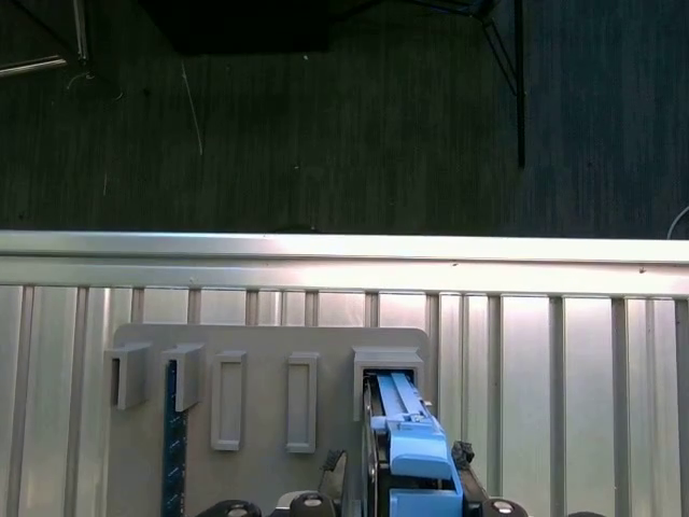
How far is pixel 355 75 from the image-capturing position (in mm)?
1111

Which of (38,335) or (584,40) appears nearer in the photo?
(38,335)

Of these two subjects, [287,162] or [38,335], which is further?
[287,162]

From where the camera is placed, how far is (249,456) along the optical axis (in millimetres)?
267

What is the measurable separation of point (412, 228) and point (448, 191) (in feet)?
0.435

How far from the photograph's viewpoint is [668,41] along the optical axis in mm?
1092

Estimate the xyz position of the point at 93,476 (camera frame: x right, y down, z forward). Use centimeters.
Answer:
(-16.6, 14.1, 27.9)

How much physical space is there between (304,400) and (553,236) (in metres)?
0.990

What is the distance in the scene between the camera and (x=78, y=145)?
1138 mm

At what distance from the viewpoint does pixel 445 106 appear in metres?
1.097

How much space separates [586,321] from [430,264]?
0.352 feet

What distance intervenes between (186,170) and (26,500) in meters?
0.954

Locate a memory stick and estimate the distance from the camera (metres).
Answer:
[170,432], 0.251 metres

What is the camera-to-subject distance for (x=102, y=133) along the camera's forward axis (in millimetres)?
1137

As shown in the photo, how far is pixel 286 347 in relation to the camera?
271mm

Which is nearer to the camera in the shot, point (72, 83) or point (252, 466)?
point (252, 466)

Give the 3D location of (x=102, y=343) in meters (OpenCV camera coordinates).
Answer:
(-0.161, 0.053, 0.282)

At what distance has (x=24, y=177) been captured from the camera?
44.82 inches
